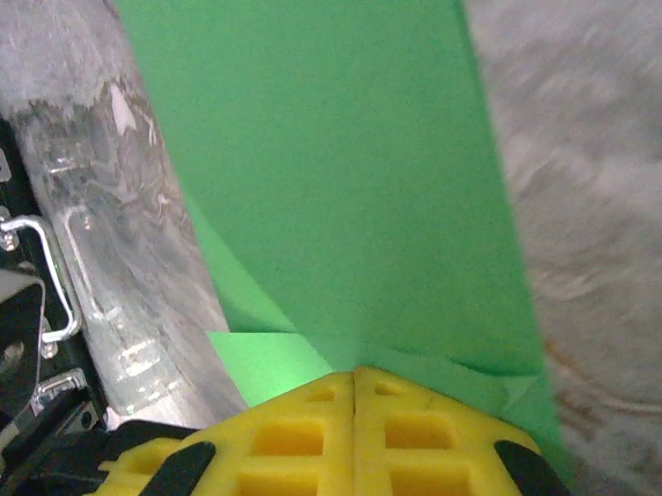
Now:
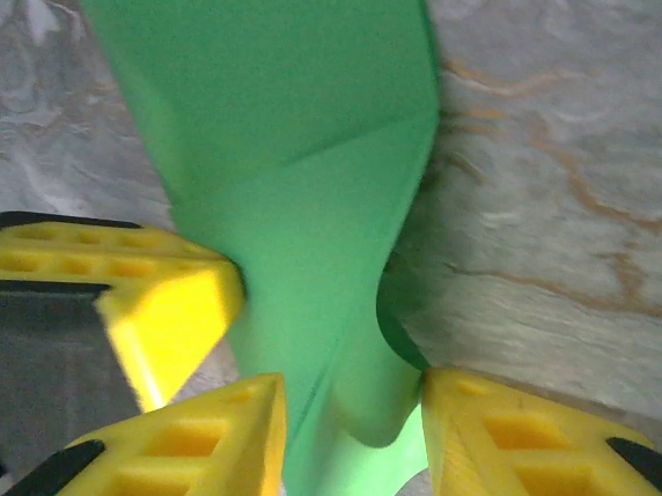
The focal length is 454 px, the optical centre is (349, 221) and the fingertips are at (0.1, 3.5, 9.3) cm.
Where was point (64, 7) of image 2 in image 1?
[141, 111]
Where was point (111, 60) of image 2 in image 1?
[178, 176]
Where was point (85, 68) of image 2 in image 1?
[157, 171]
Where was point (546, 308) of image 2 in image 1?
out of view
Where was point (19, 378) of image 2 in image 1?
out of view
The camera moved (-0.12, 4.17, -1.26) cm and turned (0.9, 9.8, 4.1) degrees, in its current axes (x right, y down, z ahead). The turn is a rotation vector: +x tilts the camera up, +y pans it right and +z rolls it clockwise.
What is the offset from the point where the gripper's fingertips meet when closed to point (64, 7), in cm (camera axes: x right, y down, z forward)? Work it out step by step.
In image 1: (141, 111)
Lens distortion: small
Without the rotation = (141, 111) rotated by (-0.9, -9.8, -4.1) degrees = (31, 127)
Disparity in y = 127 - 7 = 120 px
Pixels from centre = 127 - 221 = -94 px
Depth = (focal length · move down - pixels from centre · move ahead) / disparity = (454 · 4.17 - (-94) · (-1.26)) / 120 = (1893.18 - 118.44) / 120 = 1774.74 / 120 = 14.8 cm
Right of the camera ≈ -9.5 cm
Down from the camera ≈ -7.1 cm
Offset = (right, down, depth) - fingertips = (-9.5, -7.1, 14.8) - (0.1, 3.5, 9.3) = (-9.6, -10.6, 5.5) cm
Between the fingers? no
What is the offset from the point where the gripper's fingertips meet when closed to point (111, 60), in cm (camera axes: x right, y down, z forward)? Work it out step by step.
In image 1: (178, 176)
Lens distortion: small
Without the rotation = (178, 176) rotated by (-0.9, -9.8, -4.1) degrees = (80, 196)
Disparity in y = 196 - 60 = 136 px
Pixels from centre = 196 - 221 = -25 px
Depth = (focal length · move down - pixels from centre · move ahead) / disparity = (454 · 4.17 - (-25) · (-1.26)) / 136 = (1893.18 - 31.5) / 136 = 1861.68 / 136 = 13.7 cm
Right of the camera = (x - centre x) · depth / focal length = (111 - 349) · 13.7 / 454 = -7.2 cm
Down from the camera = (y - centre y) · depth / focal length = (60 - 221) · 13.7 / 454 = -4.9 cm
Offset = (right, down, depth) - fingertips = (-7.2, -4.9, 13.7) - (0.1, 3.5, 9.3) = (-7.3, -8.4, 4.4) cm
Between the fingers? no
